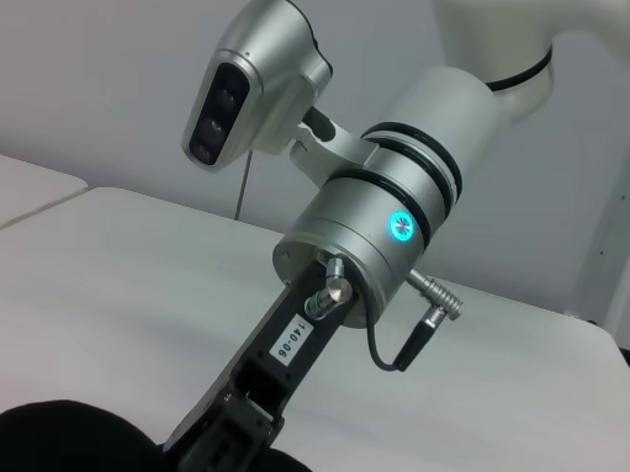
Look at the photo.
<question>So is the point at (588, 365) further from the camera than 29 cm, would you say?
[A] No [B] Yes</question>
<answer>[B]</answer>
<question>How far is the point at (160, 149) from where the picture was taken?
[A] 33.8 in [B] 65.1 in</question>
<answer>[A]</answer>
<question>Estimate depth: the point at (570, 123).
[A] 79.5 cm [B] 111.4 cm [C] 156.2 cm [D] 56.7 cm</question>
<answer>[A]</answer>
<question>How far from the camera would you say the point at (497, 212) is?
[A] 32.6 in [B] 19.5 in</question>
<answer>[A]</answer>
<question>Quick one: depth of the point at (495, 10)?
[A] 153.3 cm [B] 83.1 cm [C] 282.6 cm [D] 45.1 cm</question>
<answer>[D]</answer>
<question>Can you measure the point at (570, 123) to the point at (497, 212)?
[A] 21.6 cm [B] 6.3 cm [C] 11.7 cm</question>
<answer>[C]</answer>
